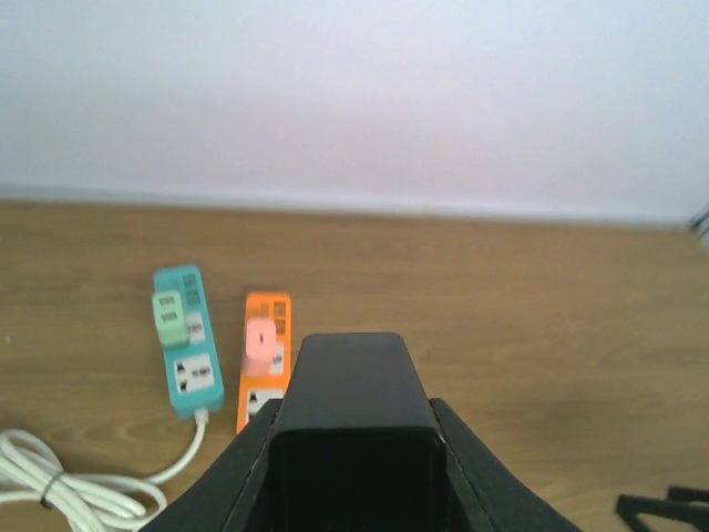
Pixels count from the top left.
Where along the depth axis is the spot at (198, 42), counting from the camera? 42.6 centimetres
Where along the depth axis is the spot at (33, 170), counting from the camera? 52.8 centimetres
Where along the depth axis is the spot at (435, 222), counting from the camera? 64.5 centimetres
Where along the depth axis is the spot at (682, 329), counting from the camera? 61.3 centimetres
